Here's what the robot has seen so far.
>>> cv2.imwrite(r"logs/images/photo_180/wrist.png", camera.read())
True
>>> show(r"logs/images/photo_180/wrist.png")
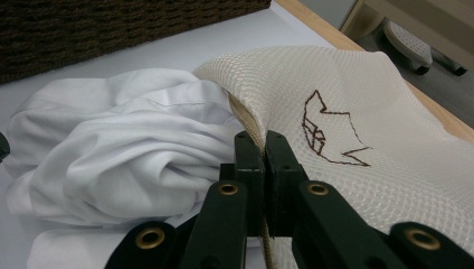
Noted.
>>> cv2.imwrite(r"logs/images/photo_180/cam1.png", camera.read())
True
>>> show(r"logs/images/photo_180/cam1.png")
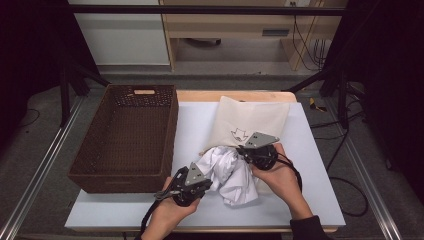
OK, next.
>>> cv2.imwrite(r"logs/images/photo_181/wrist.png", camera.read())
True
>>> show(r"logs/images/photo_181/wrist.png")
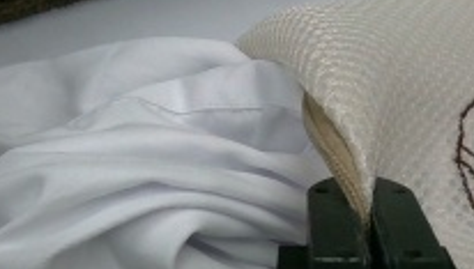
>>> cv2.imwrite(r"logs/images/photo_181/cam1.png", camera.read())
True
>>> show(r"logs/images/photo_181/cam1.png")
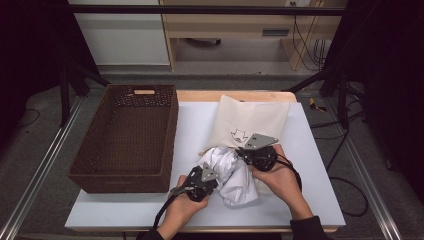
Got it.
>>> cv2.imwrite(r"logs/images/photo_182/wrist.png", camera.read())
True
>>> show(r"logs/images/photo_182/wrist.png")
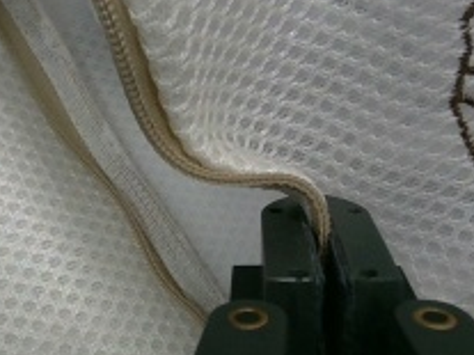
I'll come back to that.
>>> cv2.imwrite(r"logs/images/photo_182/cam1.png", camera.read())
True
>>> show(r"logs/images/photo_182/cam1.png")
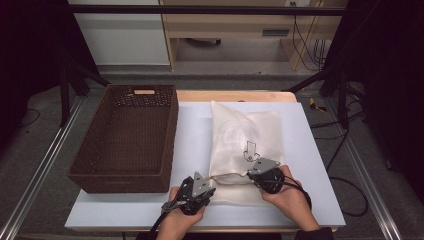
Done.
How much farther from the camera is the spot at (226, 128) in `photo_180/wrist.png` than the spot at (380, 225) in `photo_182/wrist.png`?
0.029 meters

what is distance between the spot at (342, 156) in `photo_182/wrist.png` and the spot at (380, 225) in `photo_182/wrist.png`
0.018 meters

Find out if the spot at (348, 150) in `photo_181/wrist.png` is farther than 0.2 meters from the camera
no

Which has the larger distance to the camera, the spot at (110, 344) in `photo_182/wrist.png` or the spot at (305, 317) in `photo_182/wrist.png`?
the spot at (110, 344) in `photo_182/wrist.png`

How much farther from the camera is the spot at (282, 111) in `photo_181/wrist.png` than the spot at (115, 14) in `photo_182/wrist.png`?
0.063 meters

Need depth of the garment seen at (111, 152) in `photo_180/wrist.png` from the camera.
0.099 meters

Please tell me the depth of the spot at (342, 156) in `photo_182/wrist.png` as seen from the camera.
0.101 meters

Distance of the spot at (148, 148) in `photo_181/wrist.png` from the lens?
0.124 meters

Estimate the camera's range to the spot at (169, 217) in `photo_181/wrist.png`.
0.110 meters

